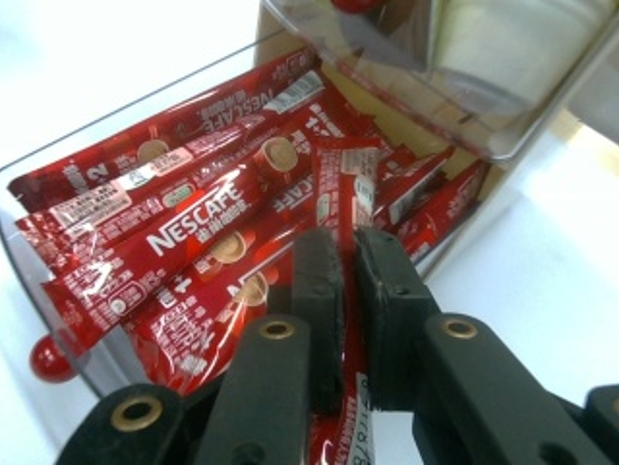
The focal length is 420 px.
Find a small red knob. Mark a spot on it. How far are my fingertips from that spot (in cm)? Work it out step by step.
Where the fingertips would meet: at (336, 257), depth: about 11.2 cm
Small red knob: at (51, 359), depth: about 13.6 cm
Forward = object depth - fingertip depth = 13.6 - 11.2 = 2.4 cm
Right of the fingertips: about -9.1 cm
Down from the fingertips: about 3.5 cm
Distance = sqrt(forward^2 + right^2 + down^2) = sqrt(2.4^2 + (-9.1)^2 + 3.5^2) = 10.0 cm
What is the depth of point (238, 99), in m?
0.186
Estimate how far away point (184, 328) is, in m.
0.147
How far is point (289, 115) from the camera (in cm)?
18.5
